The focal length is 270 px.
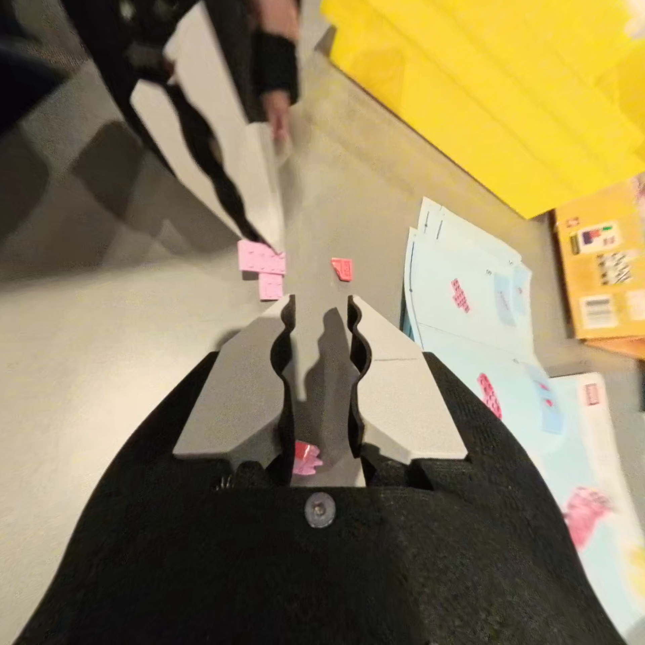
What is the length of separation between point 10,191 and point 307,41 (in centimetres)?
25.8

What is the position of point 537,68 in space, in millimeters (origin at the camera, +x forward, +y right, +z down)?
(195, 155, -183)

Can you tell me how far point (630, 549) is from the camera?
9.39 inches

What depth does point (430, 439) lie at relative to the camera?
6.7 centimetres

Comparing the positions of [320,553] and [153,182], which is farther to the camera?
[153,182]

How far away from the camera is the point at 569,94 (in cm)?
19.9

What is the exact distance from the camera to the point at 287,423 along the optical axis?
7.3cm

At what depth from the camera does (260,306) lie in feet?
0.569

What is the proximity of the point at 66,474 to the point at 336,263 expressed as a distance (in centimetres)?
18.6

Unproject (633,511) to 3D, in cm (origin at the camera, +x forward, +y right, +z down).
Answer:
(25.6, 29.4, 17.8)

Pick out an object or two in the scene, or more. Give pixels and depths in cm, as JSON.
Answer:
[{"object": "grey table", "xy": [87, 331], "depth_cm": 13.7}, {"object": "yellow-orange set box", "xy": [603, 272], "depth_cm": 27.1}, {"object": "yellow bin", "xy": [488, 87], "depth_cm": 21.5}]

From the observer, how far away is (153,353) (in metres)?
0.146

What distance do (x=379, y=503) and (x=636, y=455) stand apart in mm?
399

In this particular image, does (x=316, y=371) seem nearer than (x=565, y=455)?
Yes

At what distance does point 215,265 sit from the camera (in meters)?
0.169

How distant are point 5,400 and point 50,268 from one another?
0.212ft

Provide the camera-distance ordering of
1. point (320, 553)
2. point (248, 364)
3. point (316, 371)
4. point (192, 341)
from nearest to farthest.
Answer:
1. point (320, 553)
2. point (248, 364)
3. point (192, 341)
4. point (316, 371)

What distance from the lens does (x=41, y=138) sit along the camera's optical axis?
0.149 m
